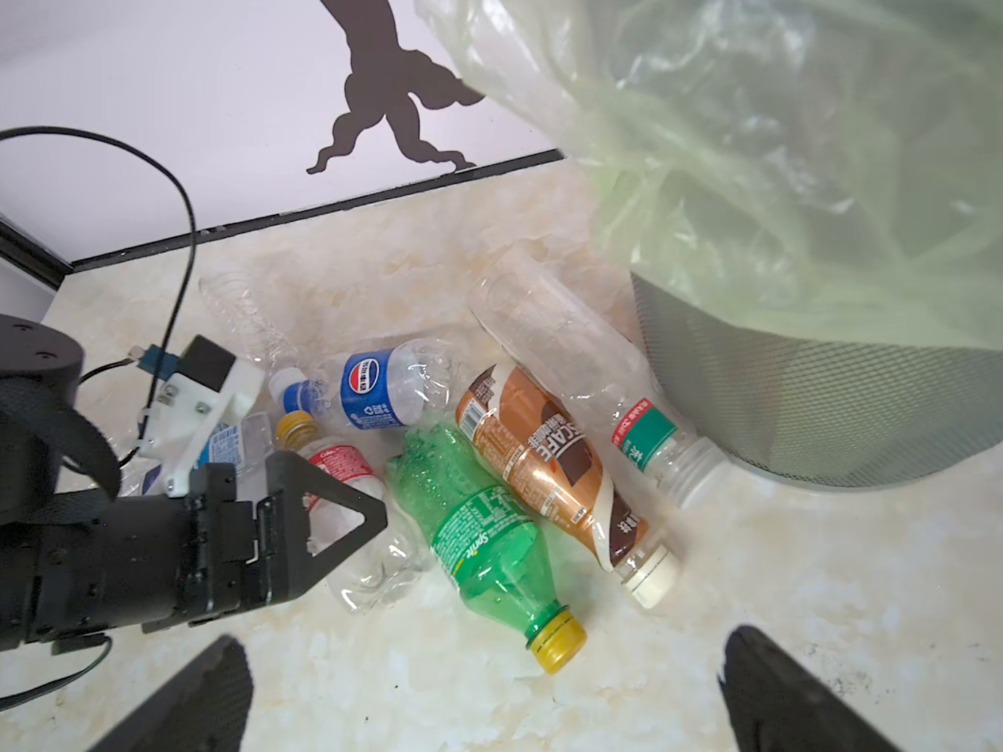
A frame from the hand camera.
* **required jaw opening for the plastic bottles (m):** 0.058
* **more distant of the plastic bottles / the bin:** plastic bottles
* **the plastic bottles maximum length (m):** 0.166
